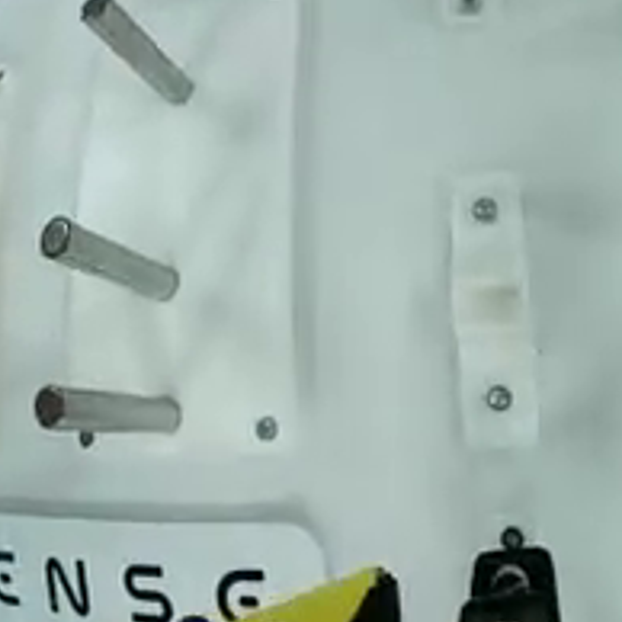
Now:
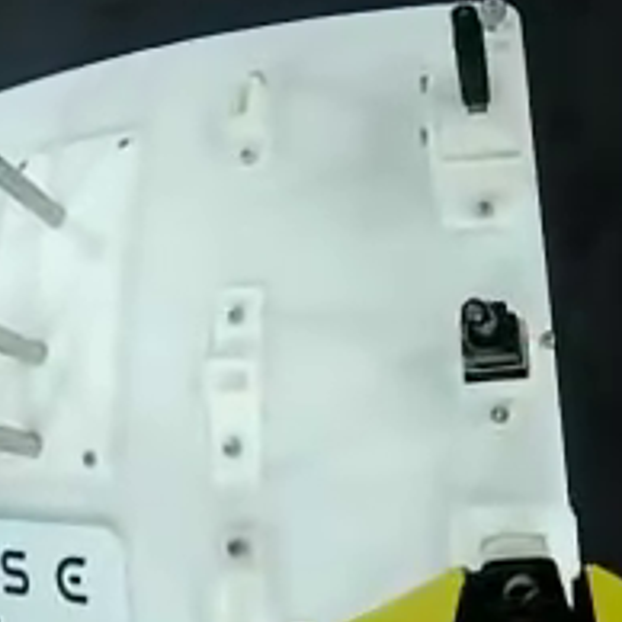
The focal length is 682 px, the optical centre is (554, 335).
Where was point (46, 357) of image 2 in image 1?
[178, 289]
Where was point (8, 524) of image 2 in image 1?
[132, 528]
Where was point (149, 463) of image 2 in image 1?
[358, 428]
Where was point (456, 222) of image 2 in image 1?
out of view
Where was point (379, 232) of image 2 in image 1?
out of view
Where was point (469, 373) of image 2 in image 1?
out of view
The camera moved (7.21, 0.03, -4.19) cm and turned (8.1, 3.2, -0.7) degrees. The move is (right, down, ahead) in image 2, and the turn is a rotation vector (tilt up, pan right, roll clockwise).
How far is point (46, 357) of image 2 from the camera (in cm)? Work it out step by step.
Same point in image 1: (178, 289)
Lens distortion: too large to triangulate
Depth ≈ 17.8 cm
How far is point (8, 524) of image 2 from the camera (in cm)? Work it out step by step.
Same point in image 1: (132, 528)
Lens distortion: too large to triangulate
Depth ≈ 16.5 cm
